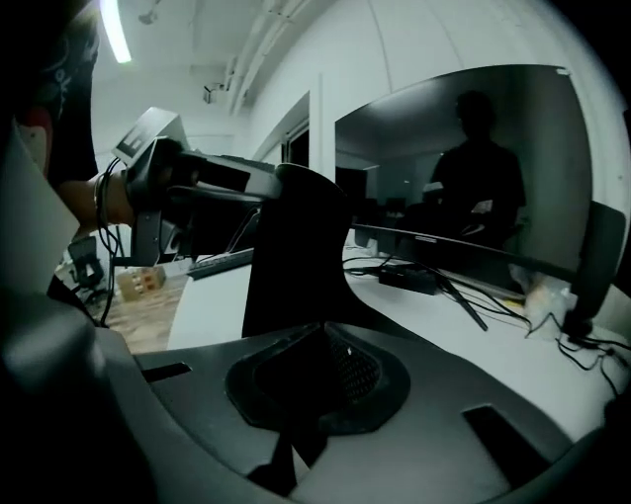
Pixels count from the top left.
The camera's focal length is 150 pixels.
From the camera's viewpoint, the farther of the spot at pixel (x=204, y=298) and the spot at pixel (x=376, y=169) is the spot at pixel (x=376, y=169).
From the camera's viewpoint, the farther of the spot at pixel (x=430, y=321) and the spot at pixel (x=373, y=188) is the spot at pixel (x=373, y=188).
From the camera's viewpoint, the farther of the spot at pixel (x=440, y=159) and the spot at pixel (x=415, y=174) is the spot at pixel (x=415, y=174).
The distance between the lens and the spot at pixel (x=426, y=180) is two hundred forty millimetres.
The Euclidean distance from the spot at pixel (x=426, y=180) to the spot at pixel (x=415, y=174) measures twenty-eight millimetres.
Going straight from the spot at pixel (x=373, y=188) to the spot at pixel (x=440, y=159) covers one hundred seventy-five millimetres.
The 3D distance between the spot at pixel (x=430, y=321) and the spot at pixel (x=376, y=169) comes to three hundred fifty-four millimetres.
